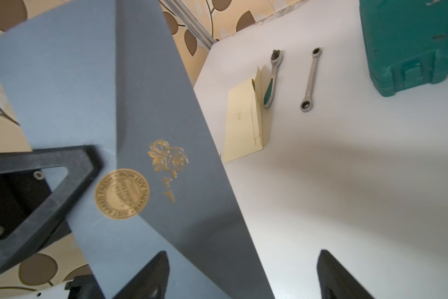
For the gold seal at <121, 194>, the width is 3 centimeters.
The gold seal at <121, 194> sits 11 centimeters from the camera.
